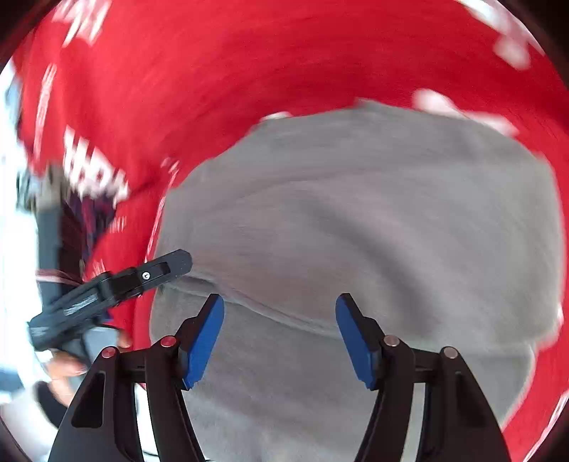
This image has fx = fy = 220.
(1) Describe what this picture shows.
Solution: A folded grey cloth lies on a red fabric with white patterns, with black gripper fingers in front and another black gripper device at the left.
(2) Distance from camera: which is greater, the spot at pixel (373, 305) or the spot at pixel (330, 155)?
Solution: the spot at pixel (330, 155)
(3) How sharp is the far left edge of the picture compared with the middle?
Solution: Much blurrier
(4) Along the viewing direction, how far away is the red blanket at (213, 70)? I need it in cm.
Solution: 18.4 cm
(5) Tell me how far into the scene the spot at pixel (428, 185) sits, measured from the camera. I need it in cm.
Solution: 15.2 cm
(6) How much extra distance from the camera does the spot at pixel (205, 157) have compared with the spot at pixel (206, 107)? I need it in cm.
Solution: 10.8 cm
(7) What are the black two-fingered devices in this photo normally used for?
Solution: They are used for grasping and moving objects.
